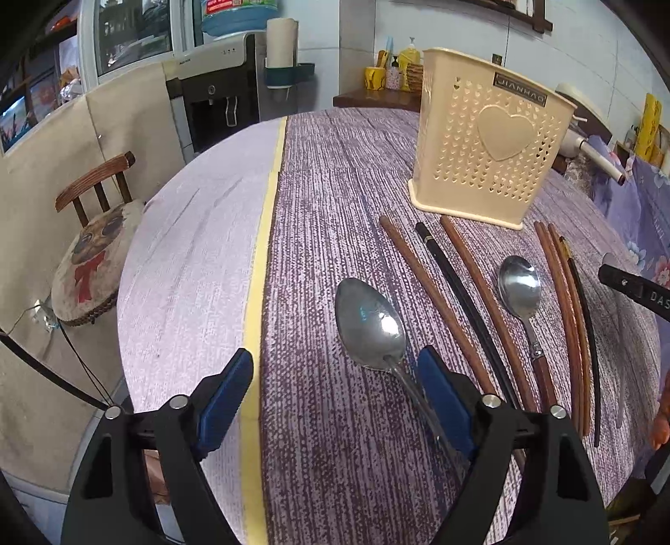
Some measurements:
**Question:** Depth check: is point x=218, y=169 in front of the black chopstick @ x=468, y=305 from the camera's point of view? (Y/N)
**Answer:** N

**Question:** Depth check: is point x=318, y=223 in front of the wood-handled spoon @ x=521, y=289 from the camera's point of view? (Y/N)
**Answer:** N

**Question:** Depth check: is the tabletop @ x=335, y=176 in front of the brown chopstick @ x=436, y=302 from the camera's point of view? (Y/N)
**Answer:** N

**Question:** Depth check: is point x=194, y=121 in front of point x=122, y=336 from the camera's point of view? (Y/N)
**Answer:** N

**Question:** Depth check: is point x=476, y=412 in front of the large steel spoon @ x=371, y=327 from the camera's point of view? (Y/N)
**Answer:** Y

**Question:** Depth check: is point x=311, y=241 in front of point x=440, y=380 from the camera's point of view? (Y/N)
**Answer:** N

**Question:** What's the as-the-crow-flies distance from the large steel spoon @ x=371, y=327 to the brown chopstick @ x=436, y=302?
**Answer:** 5.6 centimeters

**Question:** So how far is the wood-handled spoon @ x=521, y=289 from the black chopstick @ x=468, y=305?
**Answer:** 4.5 centimeters

